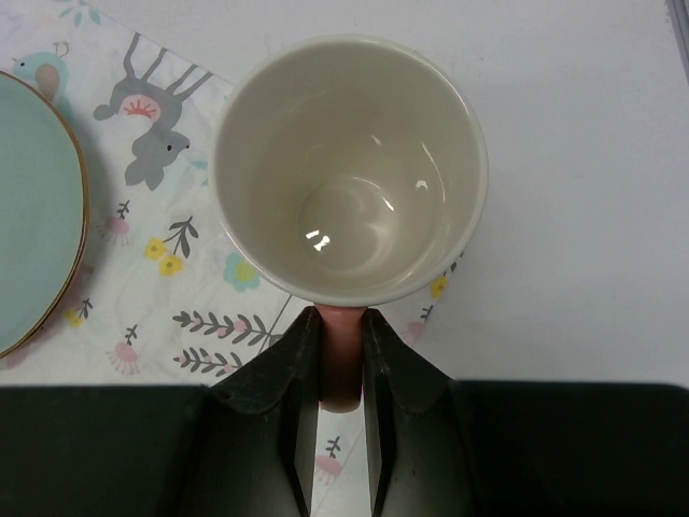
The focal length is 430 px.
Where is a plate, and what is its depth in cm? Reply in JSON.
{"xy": [44, 191], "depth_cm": 26.7}
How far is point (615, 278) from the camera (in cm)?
26.2
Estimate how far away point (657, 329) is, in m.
0.26
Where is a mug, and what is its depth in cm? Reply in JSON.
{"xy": [348, 164], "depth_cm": 16.8}
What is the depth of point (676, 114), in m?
0.28
